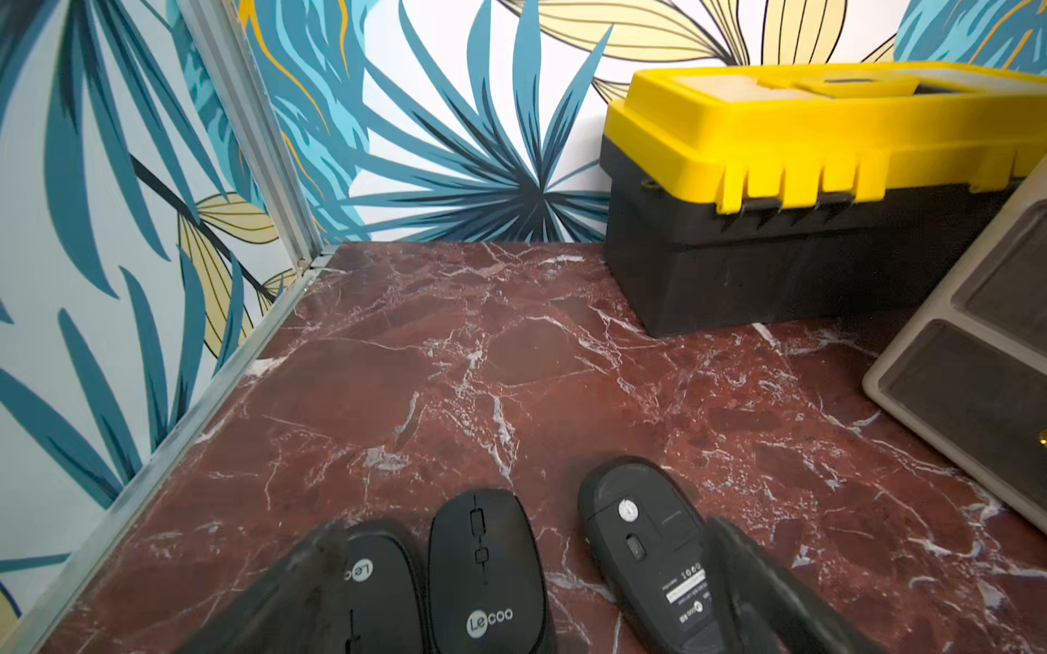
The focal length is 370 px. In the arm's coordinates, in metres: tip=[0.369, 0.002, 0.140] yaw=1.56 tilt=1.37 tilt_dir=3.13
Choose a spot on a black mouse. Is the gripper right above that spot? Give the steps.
Black mouse: at (488, 605)
Where the gripper would land: (517, 647)
Offset right in the image ~ -0.013 m
Offset up in the image ~ 0.015 m
Image right, in the arm's axes = (cos(yaw), sin(yaw)) = (cos(1.56), sin(1.56)) = (0.011, 1.000)
Image up, in the arm's axes = (-sin(yaw), cos(yaw)) = (-1.000, 0.011)
Move = offset right * image right + offset up * image up = -0.013 * (0.011, 1.000) + 0.015 * (-1.000, 0.011) = (-0.015, -0.013) m
Target = tip + move = (0.369, 0.002) + (-0.015, -0.013) = (0.354, -0.011) m
Length of the move = sqrt((-0.015)**2 + (-0.013)**2) = 0.01985 m
Lined up (within 0.02 m)? 0.01985 < 0.02, so yes
